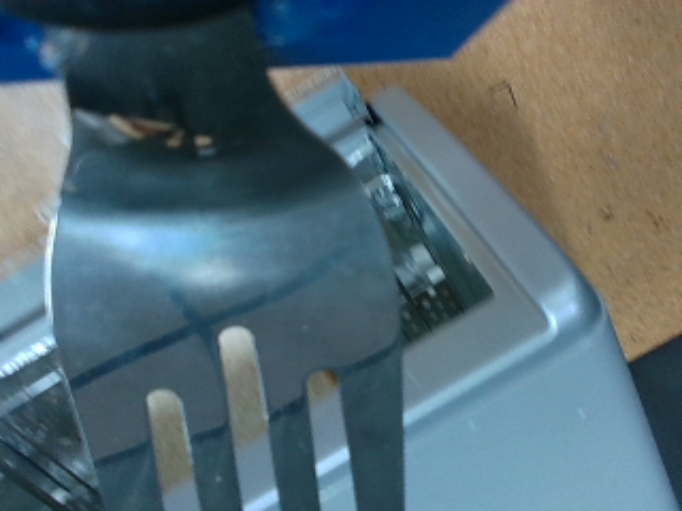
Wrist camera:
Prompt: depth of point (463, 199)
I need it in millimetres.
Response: 254

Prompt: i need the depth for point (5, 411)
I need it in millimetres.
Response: 373

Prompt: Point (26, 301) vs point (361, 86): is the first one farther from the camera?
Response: no

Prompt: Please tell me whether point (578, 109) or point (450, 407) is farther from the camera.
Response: point (578, 109)

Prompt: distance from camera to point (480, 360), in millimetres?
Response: 217

